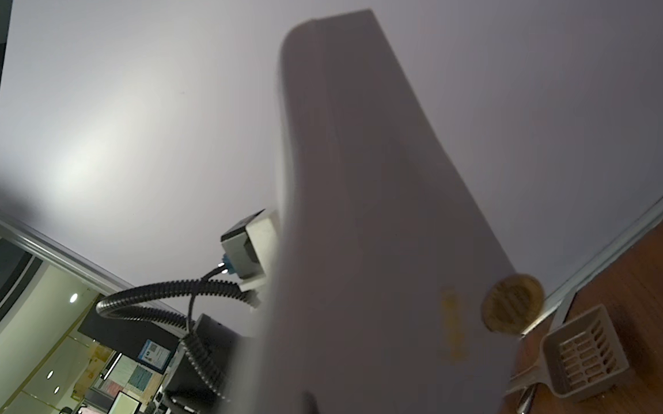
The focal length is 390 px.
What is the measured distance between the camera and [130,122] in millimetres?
588

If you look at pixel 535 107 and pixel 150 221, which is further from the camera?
pixel 150 221

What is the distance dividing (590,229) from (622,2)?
29.9 centimetres

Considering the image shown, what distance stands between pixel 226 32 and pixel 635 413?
0.672 meters

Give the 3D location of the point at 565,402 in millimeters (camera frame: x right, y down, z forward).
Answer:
(312, 251, 609)

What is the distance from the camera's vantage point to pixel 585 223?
2.157 ft

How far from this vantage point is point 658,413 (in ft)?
1.652

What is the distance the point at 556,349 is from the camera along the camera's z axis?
65.7 cm

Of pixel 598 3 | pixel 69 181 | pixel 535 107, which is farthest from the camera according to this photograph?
pixel 69 181

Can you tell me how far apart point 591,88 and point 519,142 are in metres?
0.097

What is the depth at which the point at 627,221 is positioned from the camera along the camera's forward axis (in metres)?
0.653

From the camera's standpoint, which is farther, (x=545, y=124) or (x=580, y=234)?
(x=580, y=234)

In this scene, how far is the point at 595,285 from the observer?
26.83 inches

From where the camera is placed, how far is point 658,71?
0.551m

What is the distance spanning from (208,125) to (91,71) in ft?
0.663

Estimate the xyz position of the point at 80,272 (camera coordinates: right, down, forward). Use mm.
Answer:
(-501, 123, 698)

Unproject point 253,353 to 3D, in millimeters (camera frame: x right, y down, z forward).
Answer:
(-16, 26, 74)

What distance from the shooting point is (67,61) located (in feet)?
1.779

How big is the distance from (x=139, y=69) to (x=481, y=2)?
480 mm

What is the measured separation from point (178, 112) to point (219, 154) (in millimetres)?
91

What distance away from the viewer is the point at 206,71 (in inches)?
21.90

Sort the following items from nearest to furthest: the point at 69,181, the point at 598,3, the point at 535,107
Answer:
1. the point at 598,3
2. the point at 535,107
3. the point at 69,181

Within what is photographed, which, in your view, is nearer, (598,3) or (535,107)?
(598,3)
